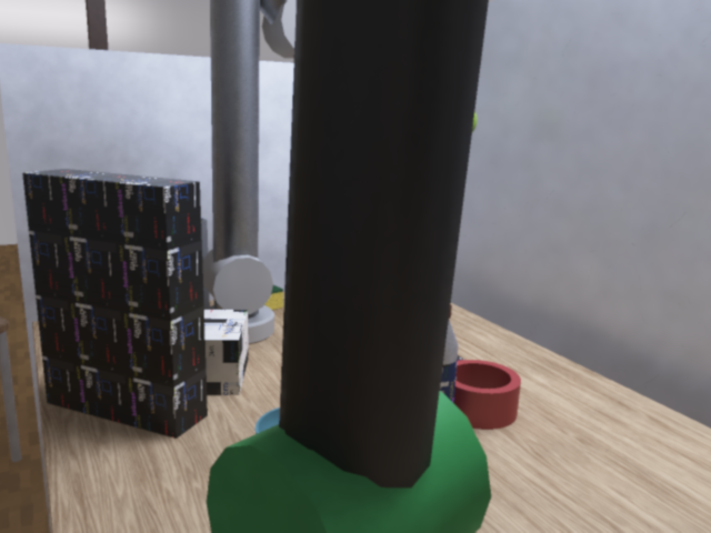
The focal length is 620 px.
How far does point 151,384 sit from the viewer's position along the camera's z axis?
69.5 centimetres

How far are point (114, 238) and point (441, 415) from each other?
0.469 metres

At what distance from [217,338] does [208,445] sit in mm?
148

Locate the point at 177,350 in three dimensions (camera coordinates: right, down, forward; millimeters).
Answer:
(-196, 92, 680)

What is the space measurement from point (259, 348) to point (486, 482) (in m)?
0.671

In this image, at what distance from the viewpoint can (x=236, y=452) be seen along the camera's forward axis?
0.294m

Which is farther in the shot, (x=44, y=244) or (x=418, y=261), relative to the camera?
(x=44, y=244)

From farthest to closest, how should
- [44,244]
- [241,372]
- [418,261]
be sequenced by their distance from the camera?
[241,372]
[44,244]
[418,261]

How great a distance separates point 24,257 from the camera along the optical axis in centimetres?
116.2

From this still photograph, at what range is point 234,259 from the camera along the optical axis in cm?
93.8

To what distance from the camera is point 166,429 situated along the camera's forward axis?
2.304 ft

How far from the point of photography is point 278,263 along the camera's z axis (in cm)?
141.0

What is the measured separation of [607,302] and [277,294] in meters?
0.568

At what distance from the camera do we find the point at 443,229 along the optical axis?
25.5 cm

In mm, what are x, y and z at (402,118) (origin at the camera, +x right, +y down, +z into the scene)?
(18, -56, 232)

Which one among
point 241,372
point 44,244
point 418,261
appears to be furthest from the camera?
point 241,372

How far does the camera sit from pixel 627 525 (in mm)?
575

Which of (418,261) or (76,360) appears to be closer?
(418,261)

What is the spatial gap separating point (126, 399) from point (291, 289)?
20.55 inches

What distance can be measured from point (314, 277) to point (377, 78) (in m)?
0.084

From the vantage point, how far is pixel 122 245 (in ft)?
2.183

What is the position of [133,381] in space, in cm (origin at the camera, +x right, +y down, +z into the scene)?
(-25.2, 13.1, 70.5)
